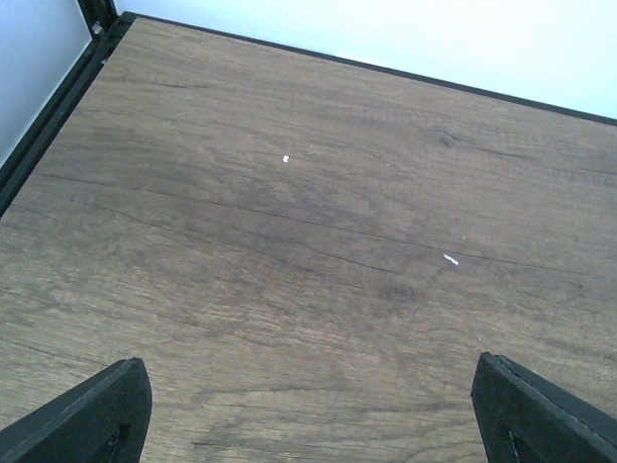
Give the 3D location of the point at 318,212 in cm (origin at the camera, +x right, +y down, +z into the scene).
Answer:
(0.9, -1.7, 36.5)

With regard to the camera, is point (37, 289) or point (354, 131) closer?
point (37, 289)

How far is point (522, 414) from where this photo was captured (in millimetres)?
73

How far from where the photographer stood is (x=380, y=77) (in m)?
0.47

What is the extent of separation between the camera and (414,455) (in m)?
0.27

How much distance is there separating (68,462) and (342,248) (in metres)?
0.29

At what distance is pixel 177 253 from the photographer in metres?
0.33

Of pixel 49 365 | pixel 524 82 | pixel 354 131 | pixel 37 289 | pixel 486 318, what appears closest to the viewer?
pixel 49 365

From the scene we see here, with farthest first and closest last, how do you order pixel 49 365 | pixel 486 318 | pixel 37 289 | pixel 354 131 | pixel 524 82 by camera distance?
pixel 524 82 > pixel 354 131 > pixel 486 318 > pixel 37 289 > pixel 49 365

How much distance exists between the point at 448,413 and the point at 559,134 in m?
0.36

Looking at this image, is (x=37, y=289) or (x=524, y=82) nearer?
(x=37, y=289)

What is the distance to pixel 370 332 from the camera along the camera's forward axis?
31.4cm

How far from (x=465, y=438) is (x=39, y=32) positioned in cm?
55.0

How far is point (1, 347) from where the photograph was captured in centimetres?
27.5

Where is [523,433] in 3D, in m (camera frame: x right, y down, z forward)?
(0.041, 0.038, 0.074)

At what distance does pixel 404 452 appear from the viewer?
273mm

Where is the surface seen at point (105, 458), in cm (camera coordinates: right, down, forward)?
(-4.1, 4.6, 7.9)

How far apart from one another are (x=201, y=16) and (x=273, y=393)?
44.9 centimetres

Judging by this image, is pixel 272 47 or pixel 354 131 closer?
pixel 354 131

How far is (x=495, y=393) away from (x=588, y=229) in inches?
15.60

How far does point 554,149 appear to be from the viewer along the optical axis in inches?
17.65

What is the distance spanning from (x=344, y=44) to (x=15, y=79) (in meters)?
0.36

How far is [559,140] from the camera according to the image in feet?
1.50
